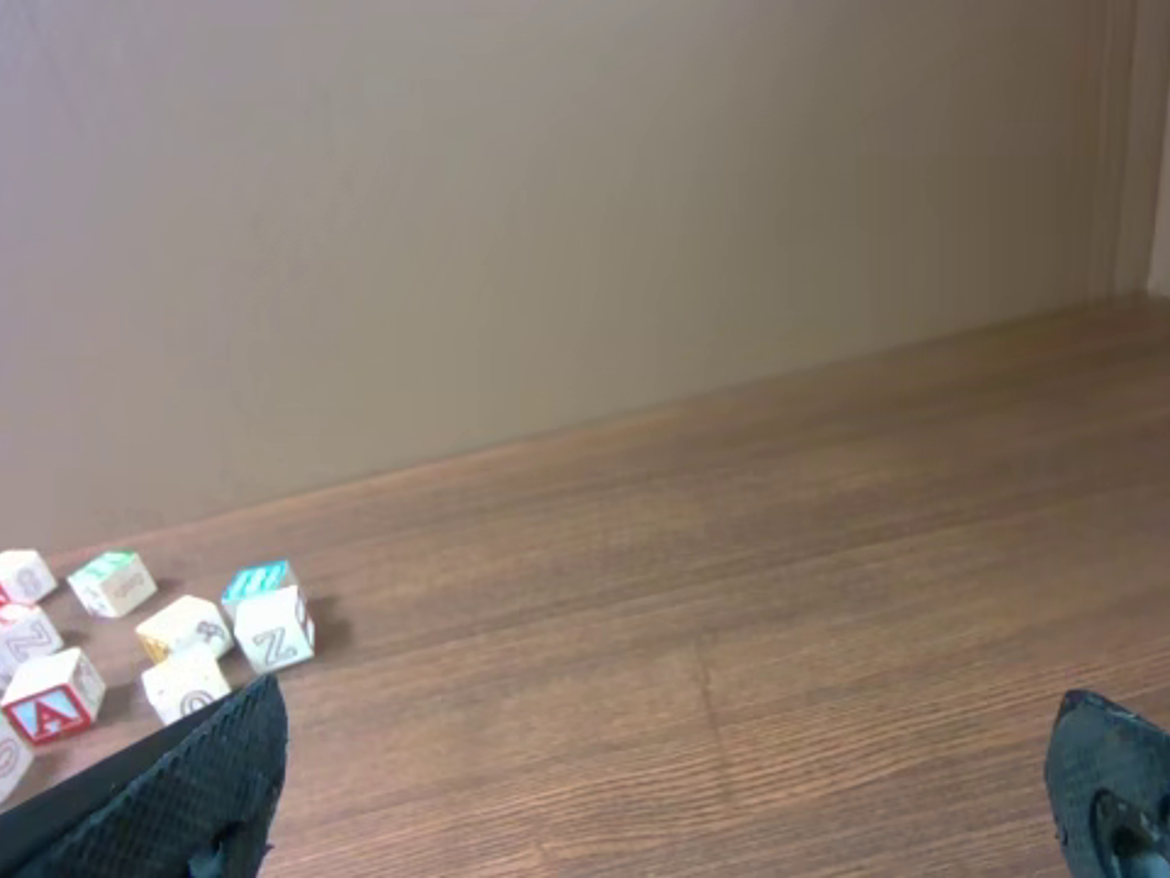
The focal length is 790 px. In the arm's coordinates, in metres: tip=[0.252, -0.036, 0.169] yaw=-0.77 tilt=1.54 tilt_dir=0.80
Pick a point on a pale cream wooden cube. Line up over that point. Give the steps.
Pale cream wooden cube: at (184, 684)
Spot straight below the gripper: below the picture
Offset right in the picture ≈ -0.263 m
Offset up in the picture ≈ 0.216 m
Picture right, in the arm's axes = (cos(yaw), sin(yaw)) = (cos(-0.77), sin(-0.77)) = (0.718, -0.696)
Picture up, in the arm's axes = (-sin(yaw), cos(yaw)) = (0.696, 0.718)
Move = offset right * picture right + offset up * picture up = -0.263 * (0.718, -0.696) + 0.216 * (0.696, 0.718) = (-0.038, 0.338) m
Target = tip + move = (0.252, -0.036) + (-0.038, 0.338) = (0.214, 0.302) m
Length of the move = sqrt((-0.038)^2 + 0.338^2) = 0.340 m
Lined up already (within 0.02 m)? 0.340 >= 0.02, so no
